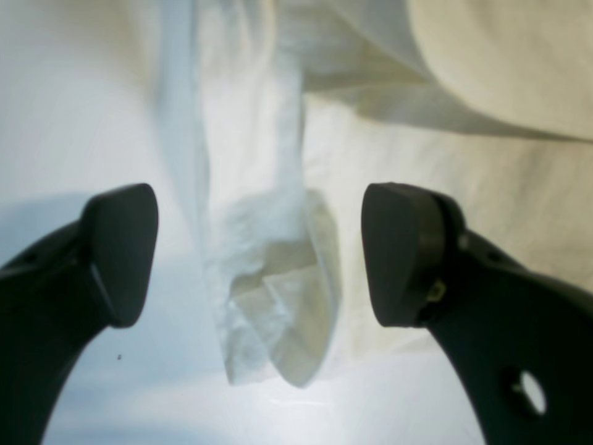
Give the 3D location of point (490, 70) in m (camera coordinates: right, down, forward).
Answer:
(0.076, -0.060, 0.139)

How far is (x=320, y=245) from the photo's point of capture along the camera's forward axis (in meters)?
0.151

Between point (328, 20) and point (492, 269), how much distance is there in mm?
112

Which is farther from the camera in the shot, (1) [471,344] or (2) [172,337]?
(2) [172,337]

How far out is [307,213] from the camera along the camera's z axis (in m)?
0.150

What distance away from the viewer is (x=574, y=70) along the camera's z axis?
0.141 meters

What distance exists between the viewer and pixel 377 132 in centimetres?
14.4

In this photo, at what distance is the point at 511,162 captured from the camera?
0.149m

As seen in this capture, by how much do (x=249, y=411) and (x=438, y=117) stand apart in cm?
17.1

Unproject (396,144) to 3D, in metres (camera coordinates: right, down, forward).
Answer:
(0.042, -0.033, 0.146)

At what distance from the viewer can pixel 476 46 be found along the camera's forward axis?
13.7 cm

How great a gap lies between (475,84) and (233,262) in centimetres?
12.6

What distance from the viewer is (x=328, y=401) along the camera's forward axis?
0.178m

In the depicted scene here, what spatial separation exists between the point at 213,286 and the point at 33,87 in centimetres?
11.8

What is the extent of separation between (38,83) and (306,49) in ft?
0.376

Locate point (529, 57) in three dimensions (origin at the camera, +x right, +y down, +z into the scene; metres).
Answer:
(0.091, -0.065, 0.139)

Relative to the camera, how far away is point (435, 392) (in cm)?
17.8

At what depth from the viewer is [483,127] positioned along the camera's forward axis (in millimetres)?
145

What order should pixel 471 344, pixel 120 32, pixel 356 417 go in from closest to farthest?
pixel 471 344 → pixel 120 32 → pixel 356 417

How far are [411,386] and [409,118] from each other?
132 millimetres

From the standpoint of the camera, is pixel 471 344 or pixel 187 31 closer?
pixel 471 344

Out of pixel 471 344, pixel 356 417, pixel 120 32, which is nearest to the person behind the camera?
pixel 471 344
